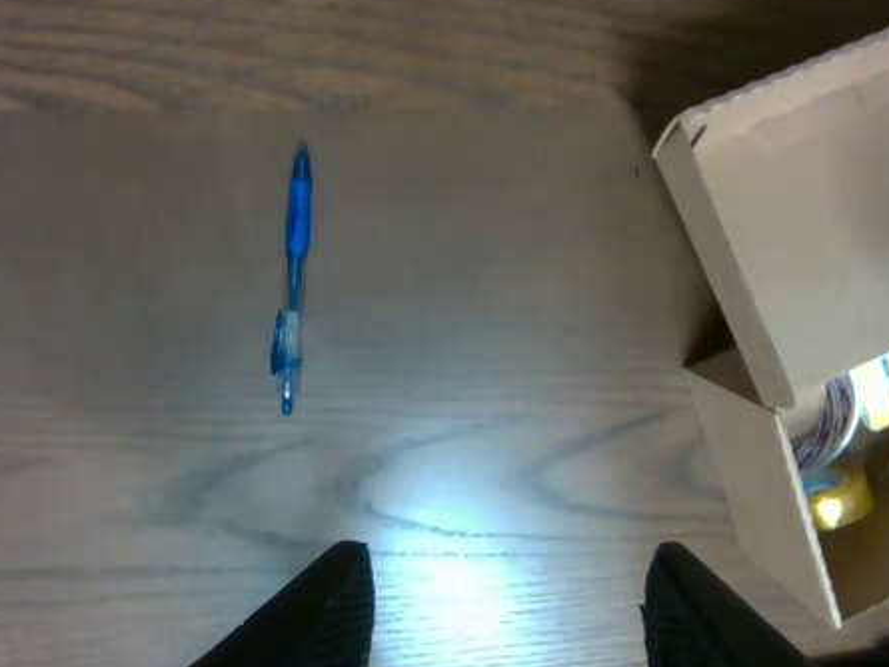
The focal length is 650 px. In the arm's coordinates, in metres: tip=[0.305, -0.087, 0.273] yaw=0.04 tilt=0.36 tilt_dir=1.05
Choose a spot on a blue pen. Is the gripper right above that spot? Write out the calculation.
Blue pen: at (284, 356)
Spot straight below the gripper: (403, 328)
Error right in the picture ≈ -0.065 m
Error up in the picture ≈ -0.014 m
Picture right, in the arm's axes = (cos(yaw), sin(yaw)) = (cos(0.04), sin(0.04)) = (0.999, 0.040)
Picture up, in the arm's axes = (-sin(yaw), cos(yaw)) = (-0.040, 0.999)
Move = error right · picture right + error up · picture up = -0.065 · (0.999, 0.040) + (-0.014) · (-0.040, 0.999) = (-0.064, -0.017) m
Goal = tip + move = (0.305, -0.087) + (-0.064, -0.017) = (0.241, -0.104) m
Distance to move = √((-0.064)² + (-0.017)²) = 0.066 m
Lined up (within 0.02 m)? 0.066 ≥ 0.02, so no
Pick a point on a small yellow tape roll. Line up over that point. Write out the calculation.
Small yellow tape roll: at (840, 494)
Spot straight below the gripper: (403, 328)
Error right in the picture ≈ 0.255 m
Error up in the picture ≈ -0.097 m
Picture right, in the arm's axes = (cos(yaw), sin(yaw)) = (cos(0.04), sin(0.04)) = (0.999, 0.040)
Picture up, in the arm's axes = (-sin(yaw), cos(yaw)) = (-0.040, 0.999)
Move = error right · picture right + error up · picture up = 0.255 · (0.999, 0.040) + (-0.097) · (-0.040, 0.999) = (0.259, -0.087) m
Goal = tip + move = (0.305, -0.087) + (0.259, -0.087) = (0.564, -0.174) m
Distance to move = √(0.259² + (-0.087)²) = 0.273 m
Lined up before moving (within 0.02 m)? 0.273 ≥ 0.02, so no
